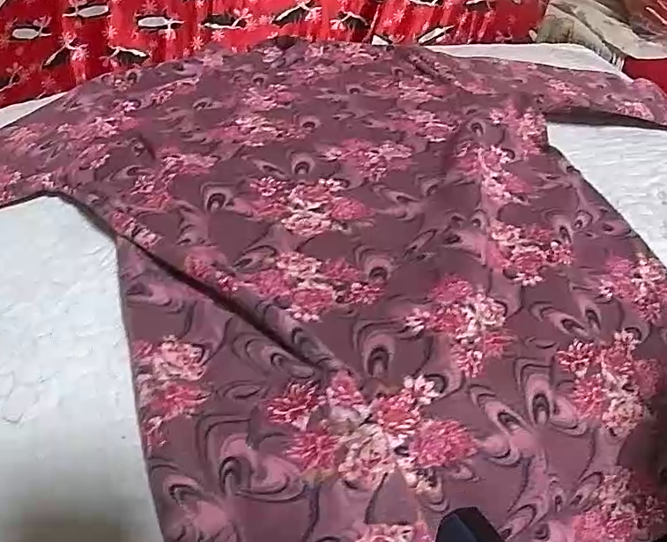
I'd like the distance from the camera to the floral long-sleeved shirt at (366, 308). Measure in inches. Answer in a sentence.
=> Its depth is about 9.6 inches.
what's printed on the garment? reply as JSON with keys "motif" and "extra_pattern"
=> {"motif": "pink flower clusters", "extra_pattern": "dark and light swirls"}
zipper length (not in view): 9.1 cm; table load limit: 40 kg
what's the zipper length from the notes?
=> The zipper length is given as 9.1 cm.
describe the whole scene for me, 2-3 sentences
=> A mauve floral garment is spread out on a white surface with its sleeves out to both sides. Behind it is a bright red patterned fabric running along the top of the view. A small dark object pokes in at the bottom edge.
From this vantage point, how far off is the spot at pixel (23, 340) in inches? Tell me briefly.
=> 9.7 inches from the camera.
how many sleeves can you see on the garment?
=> Two sleeves
